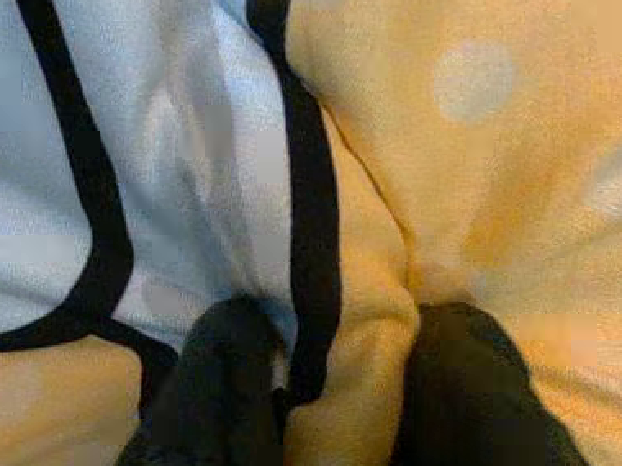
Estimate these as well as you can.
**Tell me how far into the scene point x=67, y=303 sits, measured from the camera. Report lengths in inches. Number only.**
4.0

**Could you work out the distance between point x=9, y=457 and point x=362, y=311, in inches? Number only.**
2.7

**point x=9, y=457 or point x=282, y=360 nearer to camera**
point x=282, y=360

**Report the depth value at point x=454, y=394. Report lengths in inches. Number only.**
2.9

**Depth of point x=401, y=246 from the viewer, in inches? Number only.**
3.4

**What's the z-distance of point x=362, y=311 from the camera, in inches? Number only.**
3.3

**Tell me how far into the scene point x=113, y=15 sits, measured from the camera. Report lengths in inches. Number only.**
3.1

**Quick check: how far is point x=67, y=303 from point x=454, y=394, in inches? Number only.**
2.4

